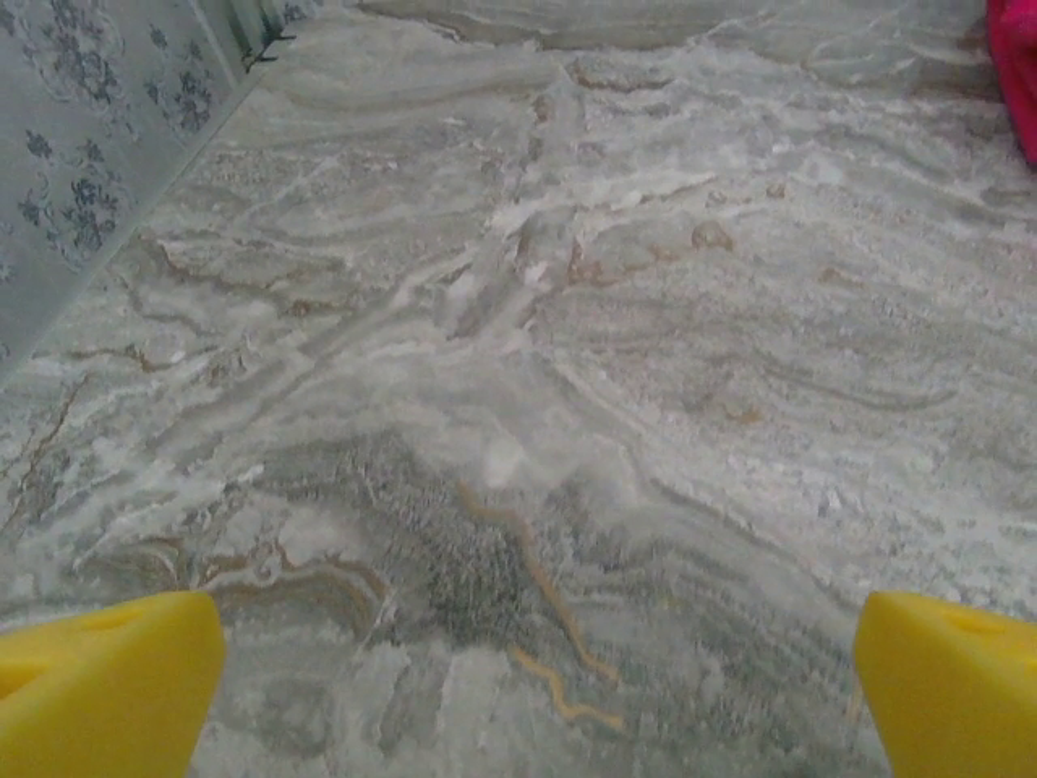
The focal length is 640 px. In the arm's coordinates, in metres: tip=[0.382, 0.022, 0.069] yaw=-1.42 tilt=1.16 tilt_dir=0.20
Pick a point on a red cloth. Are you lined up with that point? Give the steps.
Red cloth: pixel (1007, 49)
Going straight down, the gripper lands at: (563, 717)
Error right in the picture ≈ 0.169 m
Error up in the picture ≈ 0.209 m
Picture right, in the arm's axes = (cos(yaw), sin(yaw)) = (cos(-1.42), sin(-1.42)) = (0.150, -0.989)
Picture up, in the arm's axes = (-sin(yaw), cos(yaw)) = (0.989, 0.150)
Move = error right × picture right + error up × picture up = 0.169 × (0.150, -0.989) + 0.209 × (0.989, 0.150) = (0.232, -0.136) m
Goal = tip + move = (0.382, 0.022) + (0.232, -0.136) = (0.614, -0.114) m
Length of the move = √(0.232² + (-0.136)²) = 0.269 m
Lined up (within 0.02 m)? 0.269 ≥ 0.02, so no
